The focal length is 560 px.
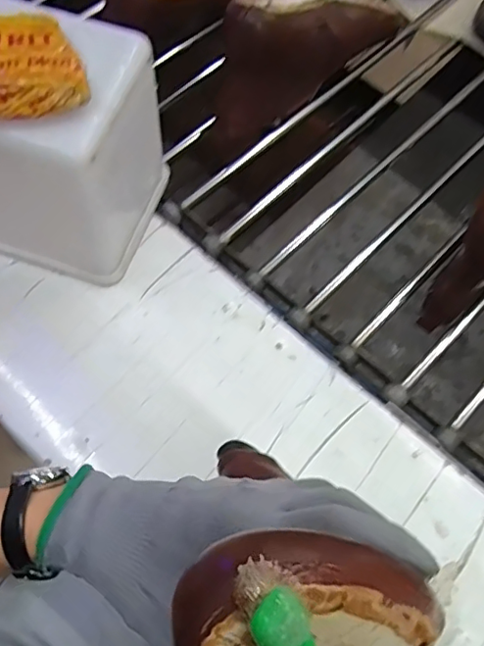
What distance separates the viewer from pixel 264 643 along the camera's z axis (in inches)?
5.88

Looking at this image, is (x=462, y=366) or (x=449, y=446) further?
(x=462, y=366)

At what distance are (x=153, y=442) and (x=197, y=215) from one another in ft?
0.844

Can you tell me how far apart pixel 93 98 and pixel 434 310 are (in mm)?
395

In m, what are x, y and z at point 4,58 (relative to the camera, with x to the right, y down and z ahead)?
(-0.156, -0.174, 0.369)

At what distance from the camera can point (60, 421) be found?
1.491ft

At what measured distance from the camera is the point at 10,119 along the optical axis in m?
0.370

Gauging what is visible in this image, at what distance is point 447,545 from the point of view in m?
0.443

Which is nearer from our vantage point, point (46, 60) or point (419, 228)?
point (46, 60)

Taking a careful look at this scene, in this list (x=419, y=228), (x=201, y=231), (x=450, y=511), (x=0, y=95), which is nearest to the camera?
(x=0, y=95)

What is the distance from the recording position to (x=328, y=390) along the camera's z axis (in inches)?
19.28

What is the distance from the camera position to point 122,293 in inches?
20.08

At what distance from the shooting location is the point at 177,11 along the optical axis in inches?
24.65

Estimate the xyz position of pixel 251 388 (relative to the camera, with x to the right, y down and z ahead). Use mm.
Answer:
(8, 57, 484)

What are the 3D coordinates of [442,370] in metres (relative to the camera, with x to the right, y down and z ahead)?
(0.258, 0.061, 0.738)

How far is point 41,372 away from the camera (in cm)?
47.3

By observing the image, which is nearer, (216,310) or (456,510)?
(456,510)

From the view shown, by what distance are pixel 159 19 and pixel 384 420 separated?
481 millimetres

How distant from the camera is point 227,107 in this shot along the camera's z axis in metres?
0.632

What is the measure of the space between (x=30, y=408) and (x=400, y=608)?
0.348m

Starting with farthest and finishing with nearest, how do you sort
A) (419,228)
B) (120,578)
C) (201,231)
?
1. (419,228)
2. (201,231)
3. (120,578)

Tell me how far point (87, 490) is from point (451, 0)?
0.803 metres

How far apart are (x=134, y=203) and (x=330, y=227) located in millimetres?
372
